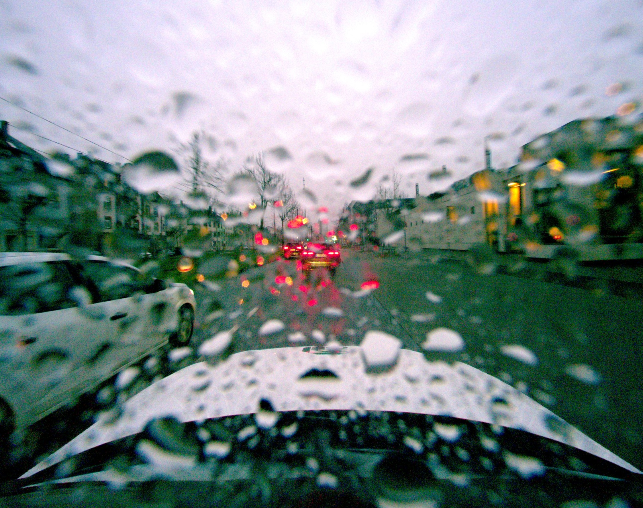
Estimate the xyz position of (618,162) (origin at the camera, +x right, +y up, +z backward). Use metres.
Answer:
(17.06, 5.17, -15.76)

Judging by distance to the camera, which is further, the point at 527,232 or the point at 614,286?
the point at 527,232

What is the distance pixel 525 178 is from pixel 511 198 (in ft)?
30.2

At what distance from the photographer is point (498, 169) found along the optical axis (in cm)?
2144

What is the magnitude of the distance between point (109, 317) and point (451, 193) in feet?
93.9

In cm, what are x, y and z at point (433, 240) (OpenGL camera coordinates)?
(1281, 158, -3168)

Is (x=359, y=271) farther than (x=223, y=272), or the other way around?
(x=359, y=271)

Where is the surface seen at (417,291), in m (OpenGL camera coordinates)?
(2.69, -1.03, -7.90)

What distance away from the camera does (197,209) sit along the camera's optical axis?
42.2 ft

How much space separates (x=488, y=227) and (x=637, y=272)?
45.5 ft

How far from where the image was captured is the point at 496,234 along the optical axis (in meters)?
20.4

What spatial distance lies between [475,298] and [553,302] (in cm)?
140

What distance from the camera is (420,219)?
35623 millimetres

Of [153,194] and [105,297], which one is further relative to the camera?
[153,194]

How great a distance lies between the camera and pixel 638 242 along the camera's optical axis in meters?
10.6

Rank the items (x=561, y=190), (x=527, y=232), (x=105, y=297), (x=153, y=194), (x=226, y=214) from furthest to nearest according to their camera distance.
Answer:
(x=226, y=214)
(x=153, y=194)
(x=527, y=232)
(x=561, y=190)
(x=105, y=297)

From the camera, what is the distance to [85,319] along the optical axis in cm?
250

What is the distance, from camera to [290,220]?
52.8 metres

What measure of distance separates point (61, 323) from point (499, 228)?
22.5m

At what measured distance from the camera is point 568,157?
10947 millimetres

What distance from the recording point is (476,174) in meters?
22.8

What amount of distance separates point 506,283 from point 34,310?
31.2 ft

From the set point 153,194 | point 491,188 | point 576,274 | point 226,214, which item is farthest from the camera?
point 226,214
